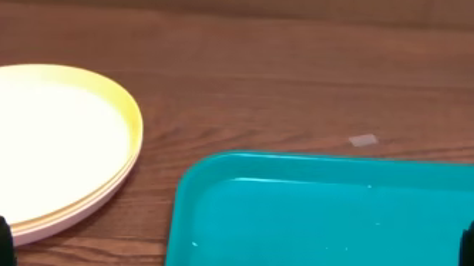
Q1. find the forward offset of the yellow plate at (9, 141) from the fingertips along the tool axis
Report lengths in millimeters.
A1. 218 mm

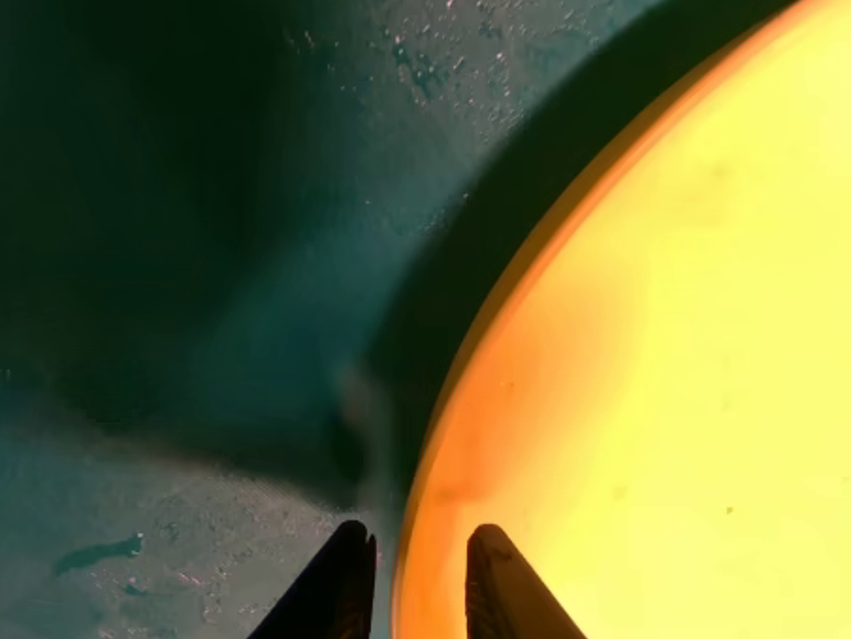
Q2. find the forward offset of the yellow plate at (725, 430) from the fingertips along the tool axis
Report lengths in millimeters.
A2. 20 mm

